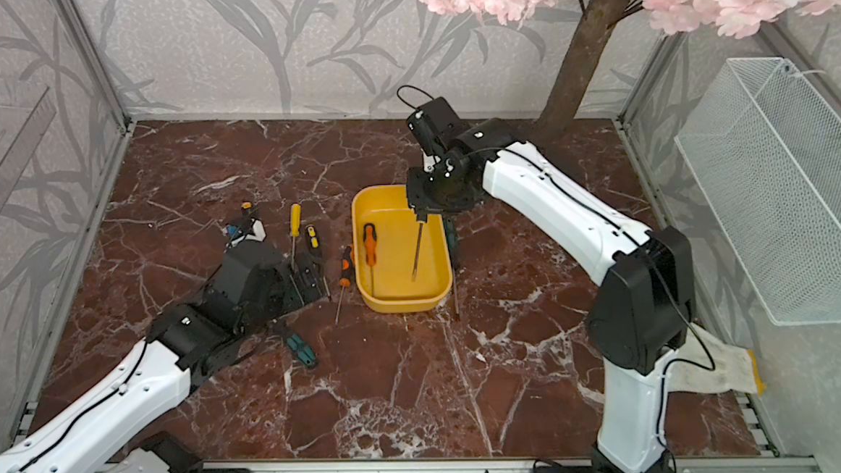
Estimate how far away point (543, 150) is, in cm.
107.2
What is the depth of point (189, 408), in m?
0.832
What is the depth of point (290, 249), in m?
1.005
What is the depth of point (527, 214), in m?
0.601
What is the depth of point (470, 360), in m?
0.879
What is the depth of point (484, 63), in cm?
116.9
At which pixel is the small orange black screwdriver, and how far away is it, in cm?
(347, 255), 98.5 cm
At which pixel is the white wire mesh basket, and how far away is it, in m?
(805, 204), 0.643 m
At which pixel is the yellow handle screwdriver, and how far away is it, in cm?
(295, 214), 104.7 cm
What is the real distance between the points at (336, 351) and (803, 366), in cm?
71.0
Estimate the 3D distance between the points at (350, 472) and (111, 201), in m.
0.690
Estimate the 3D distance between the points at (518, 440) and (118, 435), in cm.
58.7
